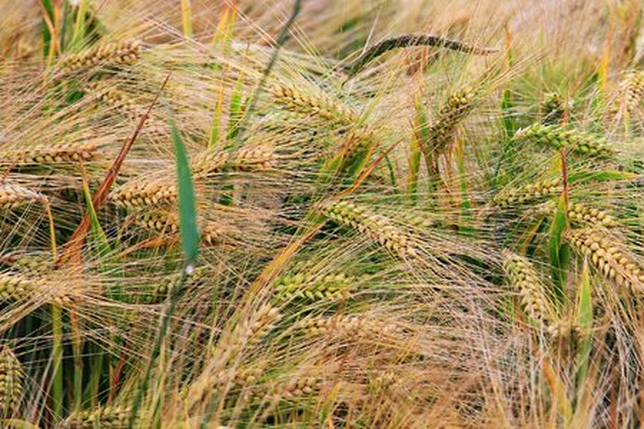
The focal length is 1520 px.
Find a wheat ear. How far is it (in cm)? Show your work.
Pixel: (567, 140)
Opposite edges: (518, 130), (614, 150)
Size in the image = sqrt((614 - 518)^2 + (150 - 130)^2) = 98 px
Physical size: about 7.6 cm
Distance = focal length * physical size / size in the image = 1520 * 7.6 / 98 = 117.9 cm
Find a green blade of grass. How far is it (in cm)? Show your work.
Pixel: (185, 199)
Opposite edges: (172, 117), (192, 265)
Size in the image = sqrt((192 - 172)^2 + (265 - 117)^2) = 149 px
Physical size: about 9.7 cm
Distance = focal length * physical size / size in the image = 1520 * 9.7 / 149 = 99.0 cm
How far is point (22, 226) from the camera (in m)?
1.243
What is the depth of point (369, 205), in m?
1.224
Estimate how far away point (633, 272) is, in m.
1.132
